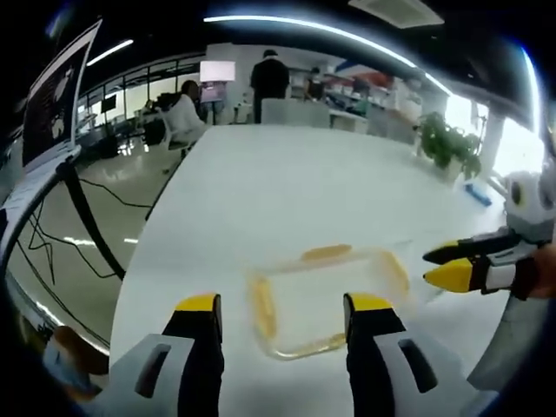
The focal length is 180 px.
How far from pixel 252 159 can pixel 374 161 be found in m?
0.443

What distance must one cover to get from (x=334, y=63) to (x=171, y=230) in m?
4.675

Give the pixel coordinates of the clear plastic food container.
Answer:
(326, 300)

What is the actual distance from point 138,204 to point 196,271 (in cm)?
196.2

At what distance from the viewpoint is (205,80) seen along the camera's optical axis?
72.96 inches

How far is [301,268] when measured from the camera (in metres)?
0.221

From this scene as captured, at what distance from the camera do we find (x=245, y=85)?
311.2cm

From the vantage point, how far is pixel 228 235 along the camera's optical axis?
26.1 cm

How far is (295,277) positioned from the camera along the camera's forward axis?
8.24 inches

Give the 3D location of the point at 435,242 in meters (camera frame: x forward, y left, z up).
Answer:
(0.260, -0.292, -0.064)

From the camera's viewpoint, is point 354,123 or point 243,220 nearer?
point 243,220

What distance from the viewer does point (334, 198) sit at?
14.23 inches

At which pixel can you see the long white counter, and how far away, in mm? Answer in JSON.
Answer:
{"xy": [287, 192], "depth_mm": 369}

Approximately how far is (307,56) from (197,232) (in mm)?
4476

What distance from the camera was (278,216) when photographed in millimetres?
303

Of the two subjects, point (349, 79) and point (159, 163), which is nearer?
point (159, 163)

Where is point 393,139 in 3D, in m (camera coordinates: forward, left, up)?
(1.361, -0.997, 0.632)

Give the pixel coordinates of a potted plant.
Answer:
[450,147]

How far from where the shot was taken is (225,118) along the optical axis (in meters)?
3.104

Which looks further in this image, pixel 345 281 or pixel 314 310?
pixel 345 281
